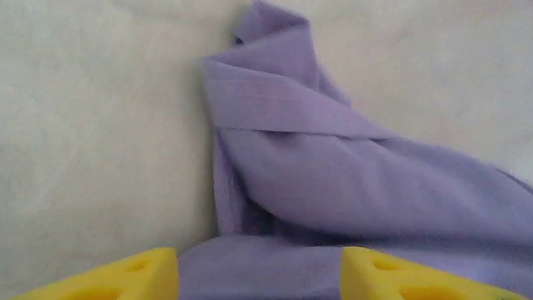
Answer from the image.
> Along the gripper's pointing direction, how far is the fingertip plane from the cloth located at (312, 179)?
Estimated 0.068 metres.
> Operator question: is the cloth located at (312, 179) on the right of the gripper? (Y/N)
Y
